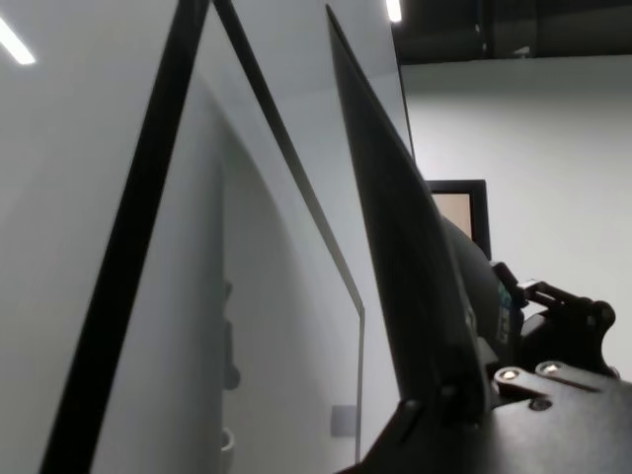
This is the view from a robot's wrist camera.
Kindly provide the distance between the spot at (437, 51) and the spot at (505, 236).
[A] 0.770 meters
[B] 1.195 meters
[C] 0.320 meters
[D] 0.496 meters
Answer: [A]
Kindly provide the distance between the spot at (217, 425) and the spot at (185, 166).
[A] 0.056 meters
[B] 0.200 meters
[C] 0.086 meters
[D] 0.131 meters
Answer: [C]
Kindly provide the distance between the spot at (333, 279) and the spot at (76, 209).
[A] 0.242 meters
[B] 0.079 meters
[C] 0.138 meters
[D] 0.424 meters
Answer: [A]
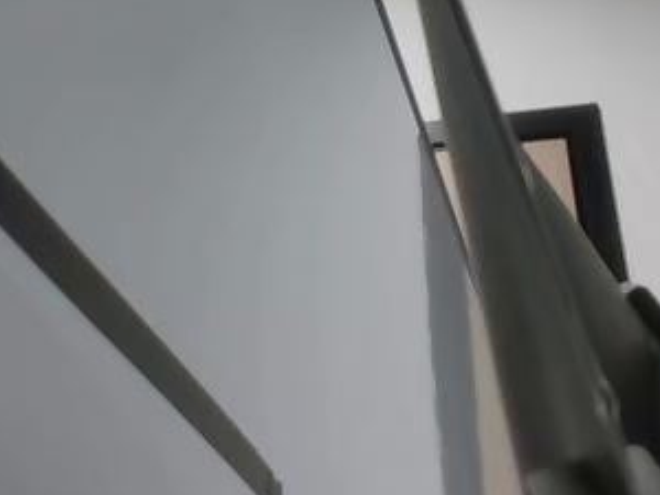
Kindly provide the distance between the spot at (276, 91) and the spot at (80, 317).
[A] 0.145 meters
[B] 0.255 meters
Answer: [B]
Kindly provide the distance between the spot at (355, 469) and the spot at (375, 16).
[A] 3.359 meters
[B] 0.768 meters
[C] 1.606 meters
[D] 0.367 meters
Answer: [D]
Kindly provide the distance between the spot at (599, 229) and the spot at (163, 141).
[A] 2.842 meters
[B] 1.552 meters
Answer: [B]
